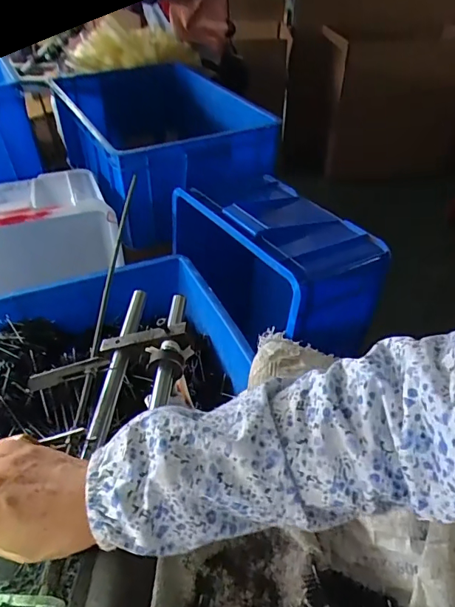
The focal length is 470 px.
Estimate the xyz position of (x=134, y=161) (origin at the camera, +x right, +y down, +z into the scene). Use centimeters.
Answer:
(-18.4, -28.0, 92.9)

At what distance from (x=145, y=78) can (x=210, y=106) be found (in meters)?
0.193

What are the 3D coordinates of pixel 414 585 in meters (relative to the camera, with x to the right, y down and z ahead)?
(0.160, 0.242, 0.404)

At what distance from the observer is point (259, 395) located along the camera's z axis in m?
0.305

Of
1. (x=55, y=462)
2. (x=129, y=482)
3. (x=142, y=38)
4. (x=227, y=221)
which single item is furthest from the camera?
(x=142, y=38)

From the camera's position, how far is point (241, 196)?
1015 millimetres

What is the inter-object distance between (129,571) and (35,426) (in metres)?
0.439

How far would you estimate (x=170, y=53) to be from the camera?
1.256 metres

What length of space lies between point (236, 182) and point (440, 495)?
83.2 centimetres

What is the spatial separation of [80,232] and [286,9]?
1.500m

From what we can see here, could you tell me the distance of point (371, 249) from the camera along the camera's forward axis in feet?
2.858

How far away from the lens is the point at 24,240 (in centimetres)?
88.3

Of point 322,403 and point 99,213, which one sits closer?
point 322,403

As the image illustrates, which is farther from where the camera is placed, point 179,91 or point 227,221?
point 179,91

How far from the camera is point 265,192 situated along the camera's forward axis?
100.7cm

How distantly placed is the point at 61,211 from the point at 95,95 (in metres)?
0.594

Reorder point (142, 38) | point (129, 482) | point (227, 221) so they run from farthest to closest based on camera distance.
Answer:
point (142, 38) → point (227, 221) → point (129, 482)

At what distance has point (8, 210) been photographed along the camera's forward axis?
2.949 ft

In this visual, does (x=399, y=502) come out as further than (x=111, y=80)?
No

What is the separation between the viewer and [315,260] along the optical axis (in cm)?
80.3

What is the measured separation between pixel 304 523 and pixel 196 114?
1166mm

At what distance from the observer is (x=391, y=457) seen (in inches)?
11.02

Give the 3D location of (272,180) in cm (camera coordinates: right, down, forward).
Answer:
(9.7, -26.7, 102.3)
